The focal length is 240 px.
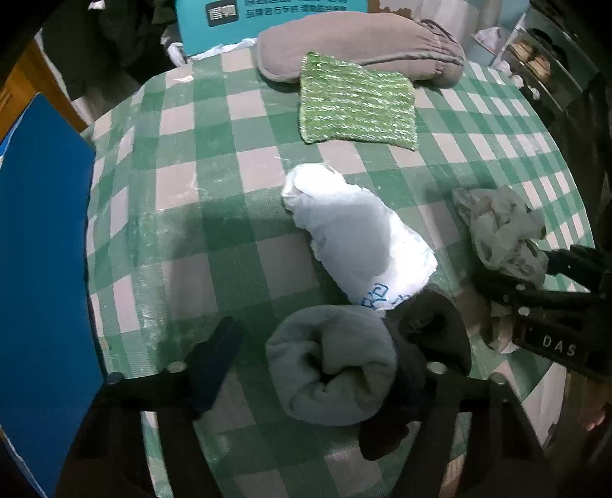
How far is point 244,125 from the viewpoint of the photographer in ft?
0.516

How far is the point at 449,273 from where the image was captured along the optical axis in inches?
5.81

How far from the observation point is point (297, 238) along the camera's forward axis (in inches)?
5.62

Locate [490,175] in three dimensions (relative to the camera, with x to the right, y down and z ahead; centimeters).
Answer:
(19.3, -8.6, 17.6)

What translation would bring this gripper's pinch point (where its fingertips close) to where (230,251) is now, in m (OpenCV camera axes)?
(-0.044, -0.038, 0.003)

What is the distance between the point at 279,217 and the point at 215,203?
42mm

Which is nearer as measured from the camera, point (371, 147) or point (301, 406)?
point (301, 406)

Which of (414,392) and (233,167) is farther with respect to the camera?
(233,167)

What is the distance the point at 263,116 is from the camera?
0.162m

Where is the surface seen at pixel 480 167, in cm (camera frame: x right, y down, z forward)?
(18.0, -9.3, 17.7)

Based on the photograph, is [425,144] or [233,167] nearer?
[233,167]

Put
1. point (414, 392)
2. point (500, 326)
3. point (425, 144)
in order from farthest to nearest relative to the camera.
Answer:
1. point (425, 144)
2. point (500, 326)
3. point (414, 392)

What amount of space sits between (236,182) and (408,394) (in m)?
0.149

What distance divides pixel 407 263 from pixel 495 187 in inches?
6.91

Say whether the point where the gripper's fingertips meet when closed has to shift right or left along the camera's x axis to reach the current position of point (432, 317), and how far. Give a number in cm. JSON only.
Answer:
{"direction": "right", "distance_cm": 6.3}

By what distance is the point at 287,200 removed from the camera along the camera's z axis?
0.127m

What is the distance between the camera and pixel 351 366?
0.283 feet

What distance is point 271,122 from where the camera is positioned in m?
0.162

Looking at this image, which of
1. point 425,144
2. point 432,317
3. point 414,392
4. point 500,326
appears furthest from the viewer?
point 425,144

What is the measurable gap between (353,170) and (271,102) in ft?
0.304

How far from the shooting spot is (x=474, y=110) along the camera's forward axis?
0.193 m

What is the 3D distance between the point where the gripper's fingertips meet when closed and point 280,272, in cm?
3.0

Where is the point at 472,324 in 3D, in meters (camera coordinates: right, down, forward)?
(0.123, 0.049, 0.135)

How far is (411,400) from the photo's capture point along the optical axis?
2.40 inches

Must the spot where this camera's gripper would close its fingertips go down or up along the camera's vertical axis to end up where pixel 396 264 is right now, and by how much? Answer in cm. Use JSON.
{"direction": "up", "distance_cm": 3.1}

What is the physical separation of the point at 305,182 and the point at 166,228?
0.292 feet

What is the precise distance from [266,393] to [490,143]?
0.327m
